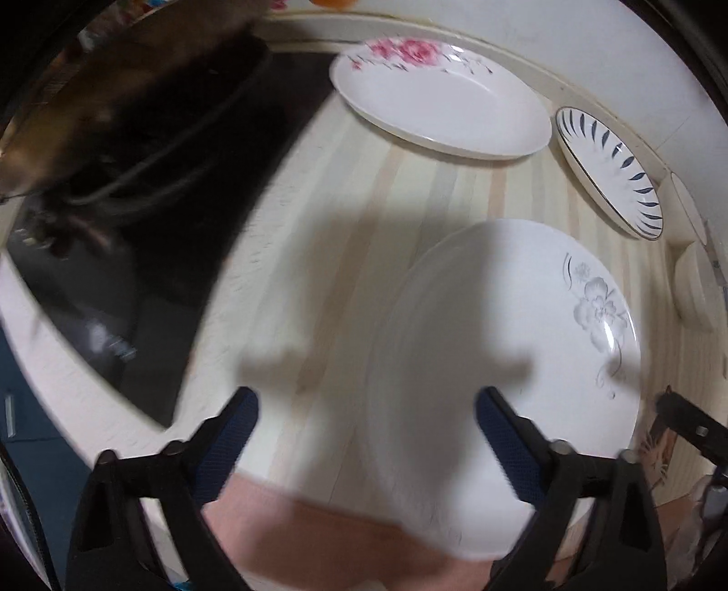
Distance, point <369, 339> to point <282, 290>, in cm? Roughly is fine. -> 6 cm
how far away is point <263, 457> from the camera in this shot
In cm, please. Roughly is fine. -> 14 cm
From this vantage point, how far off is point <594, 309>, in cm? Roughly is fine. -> 16 cm
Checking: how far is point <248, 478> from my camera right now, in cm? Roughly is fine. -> 14 cm
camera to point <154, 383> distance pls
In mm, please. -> 144 mm
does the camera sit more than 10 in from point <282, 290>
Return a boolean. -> false
